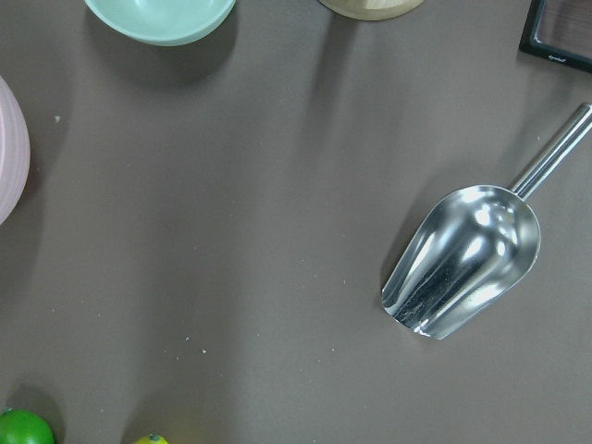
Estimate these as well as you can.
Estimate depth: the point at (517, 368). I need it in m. 0.399m
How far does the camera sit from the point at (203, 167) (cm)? 38.7cm
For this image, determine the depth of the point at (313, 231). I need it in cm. 39.1cm
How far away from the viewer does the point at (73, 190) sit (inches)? 15.1in
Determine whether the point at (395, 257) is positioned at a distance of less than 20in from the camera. yes
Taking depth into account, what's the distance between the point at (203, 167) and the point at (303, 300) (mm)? 151mm
